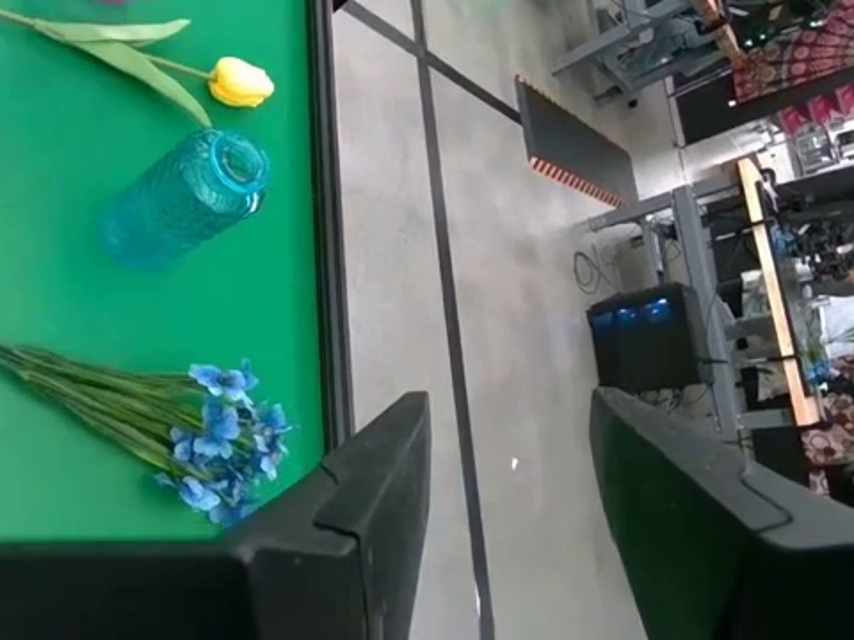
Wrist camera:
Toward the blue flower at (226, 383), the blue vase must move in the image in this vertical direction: down.
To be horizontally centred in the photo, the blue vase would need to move right.
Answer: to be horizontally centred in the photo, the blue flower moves right.
